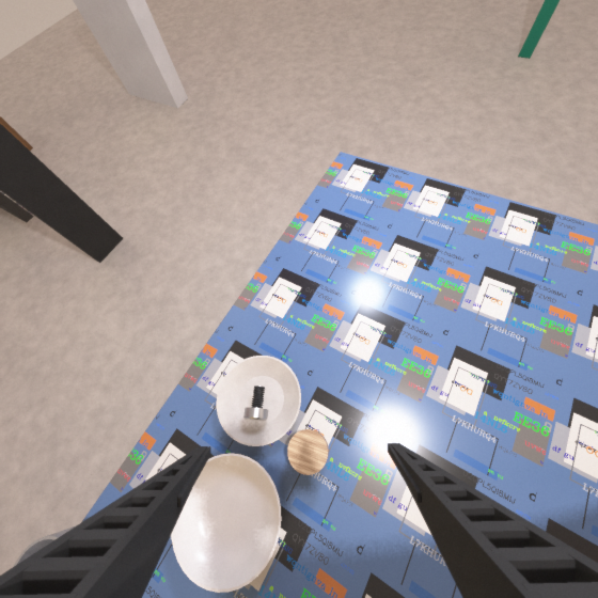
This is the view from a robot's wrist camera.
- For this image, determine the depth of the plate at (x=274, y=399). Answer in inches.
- Roughly 19.1 in
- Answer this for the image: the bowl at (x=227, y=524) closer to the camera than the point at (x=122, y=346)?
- Yes
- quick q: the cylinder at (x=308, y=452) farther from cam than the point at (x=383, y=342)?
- No
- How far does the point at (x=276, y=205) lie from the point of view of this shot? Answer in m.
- Roughly 1.715 m
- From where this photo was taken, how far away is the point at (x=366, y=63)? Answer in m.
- Roughly 2.229 m
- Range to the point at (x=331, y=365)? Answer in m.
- Roughly 0.503 m
